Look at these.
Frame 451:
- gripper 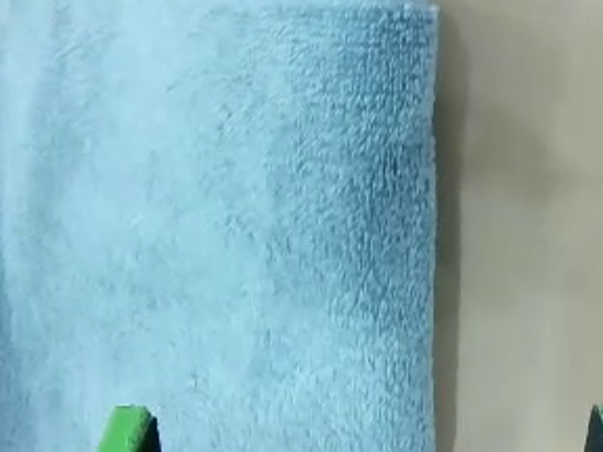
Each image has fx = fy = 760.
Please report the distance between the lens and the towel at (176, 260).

22.1 cm.

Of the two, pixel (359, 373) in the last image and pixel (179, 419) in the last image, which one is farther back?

Pixel (179, 419) in the last image.

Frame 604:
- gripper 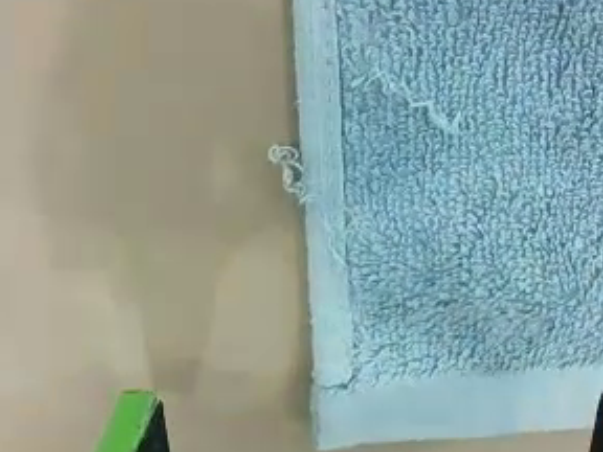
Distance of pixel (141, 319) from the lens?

15.0 cm.

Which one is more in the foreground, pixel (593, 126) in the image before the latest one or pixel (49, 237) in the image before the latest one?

Pixel (593, 126) in the image before the latest one.

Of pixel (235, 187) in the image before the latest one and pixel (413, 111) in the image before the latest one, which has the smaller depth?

Pixel (413, 111) in the image before the latest one.

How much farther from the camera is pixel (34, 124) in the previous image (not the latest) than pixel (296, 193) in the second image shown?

9.7 cm.

